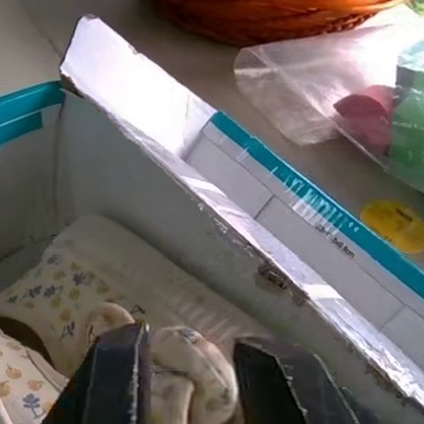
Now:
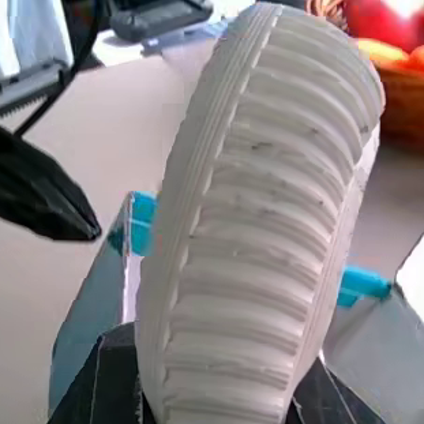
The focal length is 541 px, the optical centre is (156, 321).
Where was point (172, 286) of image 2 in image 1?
moved
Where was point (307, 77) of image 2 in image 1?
out of view
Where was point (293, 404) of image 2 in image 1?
on the gripper
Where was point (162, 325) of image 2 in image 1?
moved
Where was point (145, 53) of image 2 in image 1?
out of view
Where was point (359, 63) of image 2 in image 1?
out of view
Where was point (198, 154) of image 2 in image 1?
moved
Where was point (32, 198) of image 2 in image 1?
out of view
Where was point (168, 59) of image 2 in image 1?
out of view
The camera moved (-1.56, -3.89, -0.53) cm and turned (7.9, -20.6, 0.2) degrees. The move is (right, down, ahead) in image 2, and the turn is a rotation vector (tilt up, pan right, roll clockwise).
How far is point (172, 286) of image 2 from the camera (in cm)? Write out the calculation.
Same point in image 1: it moved, so can't triangulate
Depth ≈ 6.2 cm
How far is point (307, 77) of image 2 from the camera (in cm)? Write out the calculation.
Same point in image 1: out of view, so can't triangulate
Depth ≈ 6.5 cm
